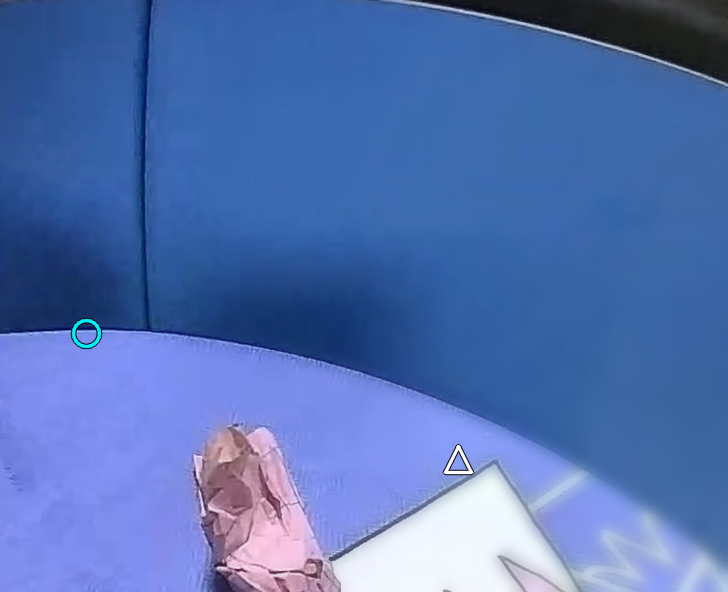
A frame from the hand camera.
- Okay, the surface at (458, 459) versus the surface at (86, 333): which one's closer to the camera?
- The surface at (458, 459)
